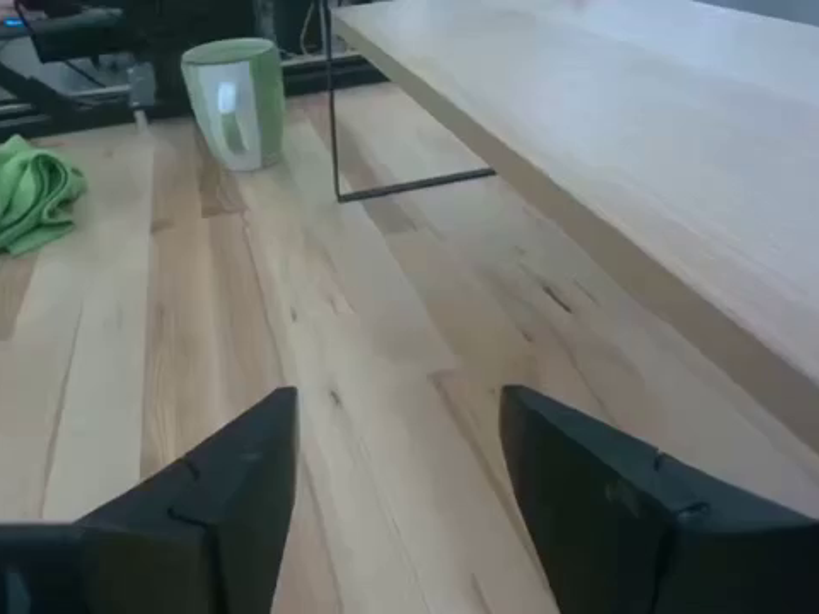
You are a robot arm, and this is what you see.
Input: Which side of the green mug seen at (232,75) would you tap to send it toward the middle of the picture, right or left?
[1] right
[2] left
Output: [2]
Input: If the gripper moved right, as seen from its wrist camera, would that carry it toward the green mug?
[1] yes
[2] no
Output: [2]
